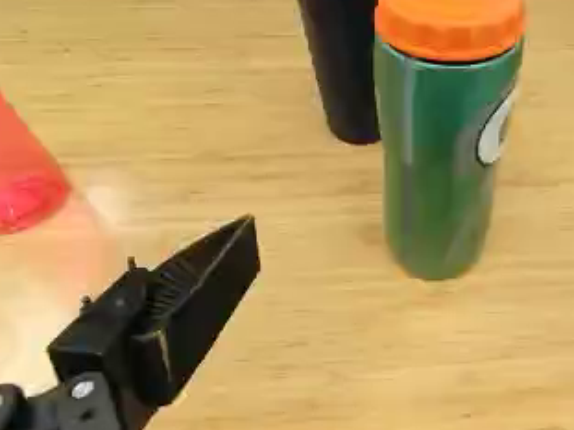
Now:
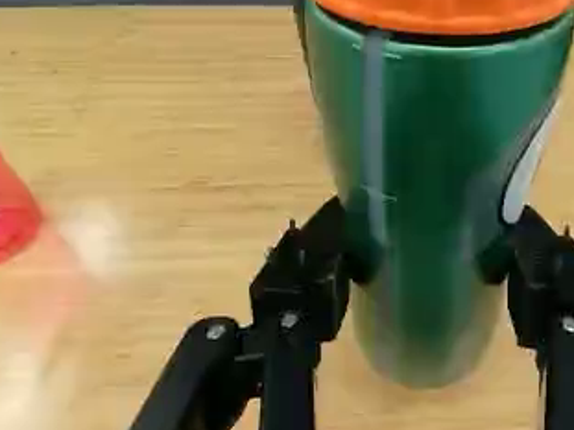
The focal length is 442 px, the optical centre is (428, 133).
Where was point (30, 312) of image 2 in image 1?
[64, 269]
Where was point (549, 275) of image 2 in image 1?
moved
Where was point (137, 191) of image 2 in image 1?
[153, 161]
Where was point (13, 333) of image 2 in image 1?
[50, 287]
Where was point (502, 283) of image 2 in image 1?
moved
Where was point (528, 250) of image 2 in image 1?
moved
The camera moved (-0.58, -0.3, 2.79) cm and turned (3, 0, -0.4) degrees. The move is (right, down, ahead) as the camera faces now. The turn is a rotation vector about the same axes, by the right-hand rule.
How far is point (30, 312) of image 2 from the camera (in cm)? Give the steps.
Match in image 1: (64, 269)
Lens distortion: too large to triangulate
Estimated depth ≈ 26.9 cm
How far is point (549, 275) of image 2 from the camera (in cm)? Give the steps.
Match in image 1: it moved, so can't triangulate
Estimated depth ≈ 13.5 cm
